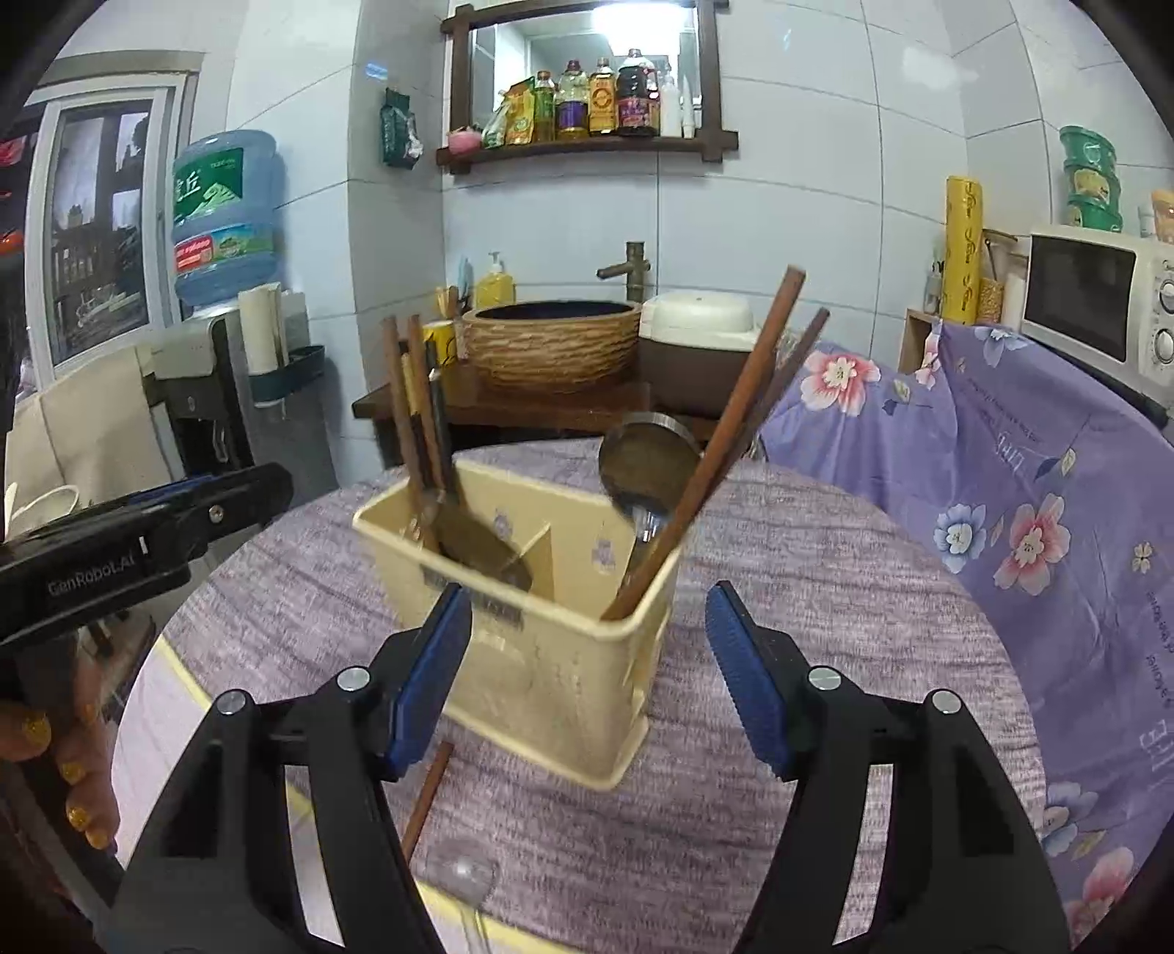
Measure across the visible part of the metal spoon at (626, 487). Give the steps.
True span ≈ 3.3 cm
Endpoints: (599, 474), (673, 510)
Span in pixels = √((673 − 599)² + (510 − 474)²) = 82 px
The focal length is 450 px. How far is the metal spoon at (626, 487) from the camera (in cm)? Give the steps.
Distance from the camera = focal length × true span ÷ span in pixels = 450 × 3.3 ÷ 82 = 18.1 cm
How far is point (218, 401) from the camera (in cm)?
66.6
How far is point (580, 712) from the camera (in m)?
0.172
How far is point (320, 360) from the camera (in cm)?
82.6
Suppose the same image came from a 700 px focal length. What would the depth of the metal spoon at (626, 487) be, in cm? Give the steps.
Distance from the camera = focal length × true span ÷ span in pixels = 700 × 3.3 ÷ 82 = 28.2 cm
